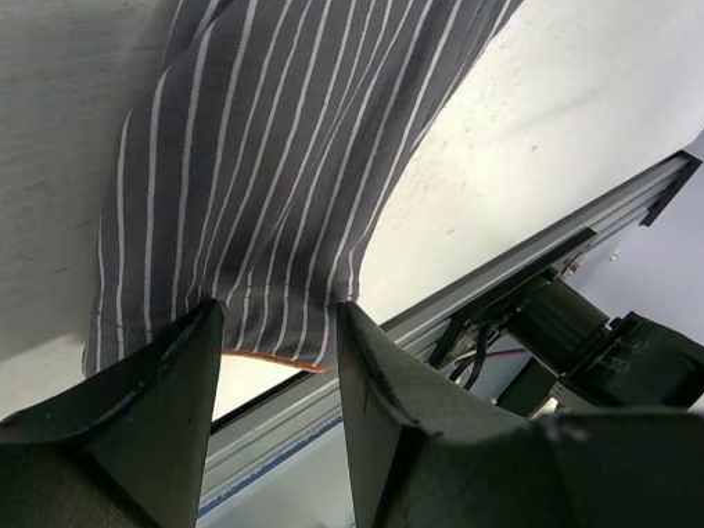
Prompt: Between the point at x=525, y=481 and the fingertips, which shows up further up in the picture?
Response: the fingertips

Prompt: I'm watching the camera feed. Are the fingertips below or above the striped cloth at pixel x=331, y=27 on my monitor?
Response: below

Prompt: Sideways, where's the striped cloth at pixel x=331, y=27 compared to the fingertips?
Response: right: 1.2 centimeters

